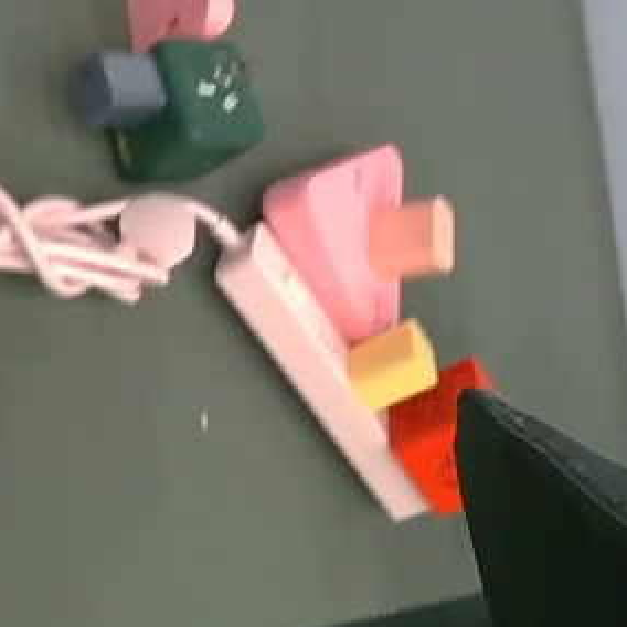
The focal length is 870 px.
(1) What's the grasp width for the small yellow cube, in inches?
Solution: My estimate is 2.0 inches.
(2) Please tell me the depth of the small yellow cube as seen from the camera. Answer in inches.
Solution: Around 18.7 inches.
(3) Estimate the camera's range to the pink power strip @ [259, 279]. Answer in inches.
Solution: That's 17.9 inches.
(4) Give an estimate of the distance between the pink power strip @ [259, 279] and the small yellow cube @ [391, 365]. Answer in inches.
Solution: Best guess: 3.5 inches.
